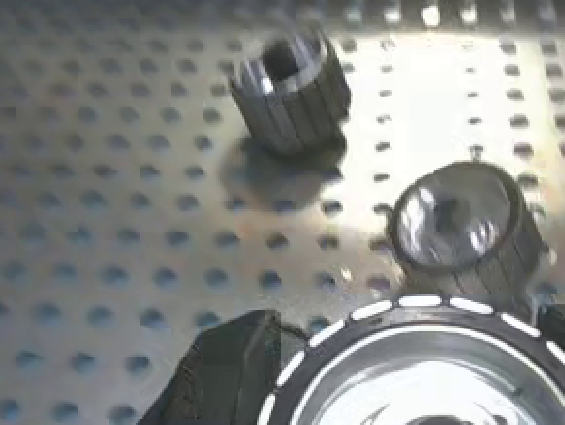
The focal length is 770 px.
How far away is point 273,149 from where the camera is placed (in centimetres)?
24.2

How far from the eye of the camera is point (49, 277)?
21.2cm

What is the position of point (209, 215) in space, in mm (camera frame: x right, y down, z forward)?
(-21, 1, 224)

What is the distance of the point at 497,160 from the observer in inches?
9.10

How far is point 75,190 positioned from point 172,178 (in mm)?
30

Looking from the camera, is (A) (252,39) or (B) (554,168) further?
(A) (252,39)

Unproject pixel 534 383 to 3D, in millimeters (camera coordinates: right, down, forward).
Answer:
(28, 19, 82)

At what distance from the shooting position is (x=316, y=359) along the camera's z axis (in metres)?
0.083

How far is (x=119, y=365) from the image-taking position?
18.8 centimetres

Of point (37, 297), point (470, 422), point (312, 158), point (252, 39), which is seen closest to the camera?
point (470, 422)

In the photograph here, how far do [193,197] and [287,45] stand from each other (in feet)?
0.187

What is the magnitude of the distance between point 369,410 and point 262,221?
139 mm

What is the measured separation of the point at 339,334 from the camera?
8.4cm

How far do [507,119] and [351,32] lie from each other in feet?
0.235

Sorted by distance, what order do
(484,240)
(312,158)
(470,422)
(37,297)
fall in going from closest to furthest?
1. (470,422)
2. (484,240)
3. (37,297)
4. (312,158)

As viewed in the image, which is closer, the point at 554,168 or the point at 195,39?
the point at 554,168

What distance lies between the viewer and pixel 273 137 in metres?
0.241

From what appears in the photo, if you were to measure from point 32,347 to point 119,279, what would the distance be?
29 mm

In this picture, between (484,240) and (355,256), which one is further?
(355,256)

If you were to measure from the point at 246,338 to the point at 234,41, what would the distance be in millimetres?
210

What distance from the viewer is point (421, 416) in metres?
0.081

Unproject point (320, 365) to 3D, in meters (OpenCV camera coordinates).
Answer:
(0.004, 0.017, 0.083)

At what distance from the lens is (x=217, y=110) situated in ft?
0.850
